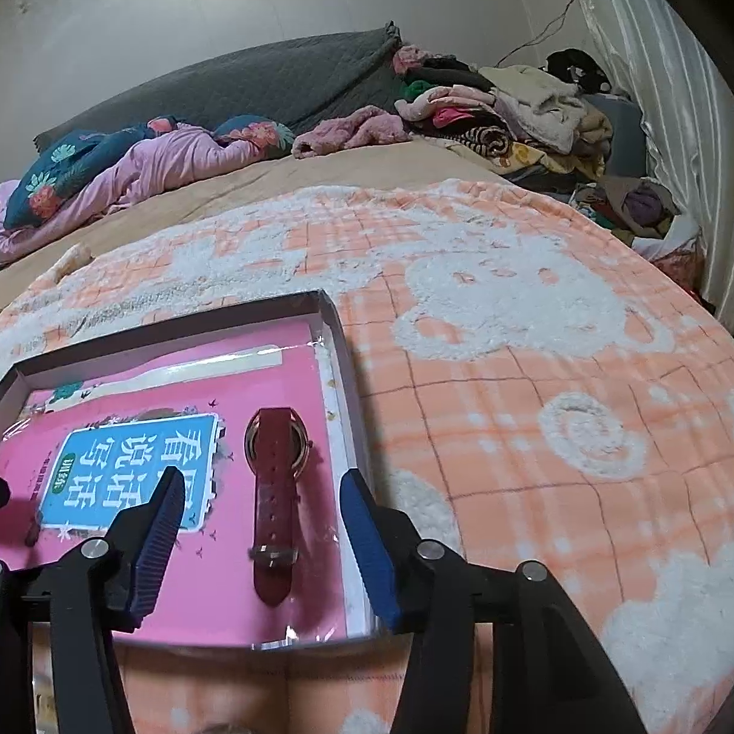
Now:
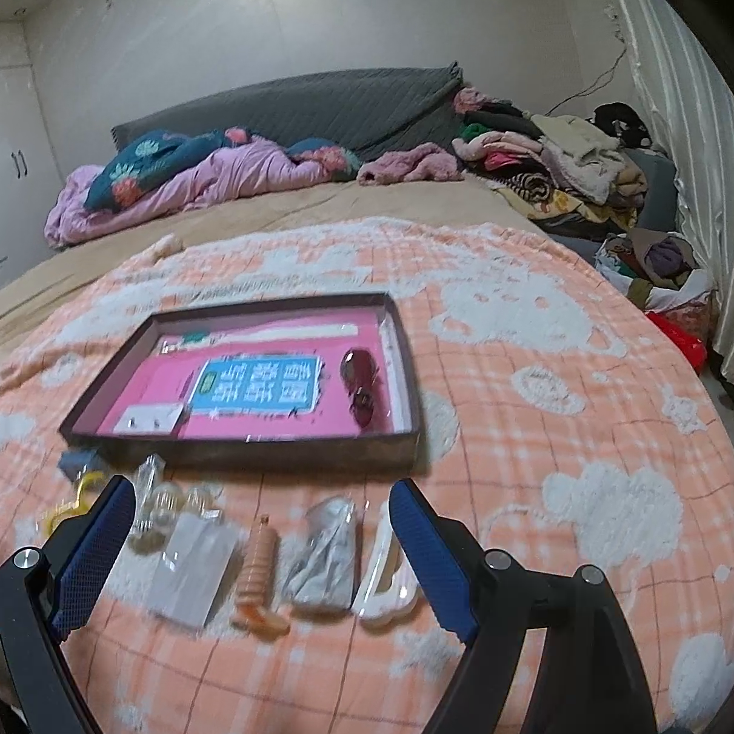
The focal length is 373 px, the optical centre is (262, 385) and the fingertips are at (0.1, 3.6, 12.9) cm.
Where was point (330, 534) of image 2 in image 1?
out of view
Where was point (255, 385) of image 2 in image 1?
[120, 478]
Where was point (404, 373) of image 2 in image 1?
[354, 434]
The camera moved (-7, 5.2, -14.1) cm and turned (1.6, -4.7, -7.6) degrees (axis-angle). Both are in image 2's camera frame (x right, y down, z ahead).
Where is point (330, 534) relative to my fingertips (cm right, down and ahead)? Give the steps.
Match in image 1: out of view, so can't triangulate
Estimated depth ~ 20.6 cm
Right of the camera ~ 4.1 cm
Down from the camera ~ 8.8 cm
Offset = (right, down, depth) - fingertips = (4.1, 8.8, 20.6) - (0.1, 3.6, 12.9) = (4.0, 5.2, 7.7) cm
Would closing now pinch that exact spot? no
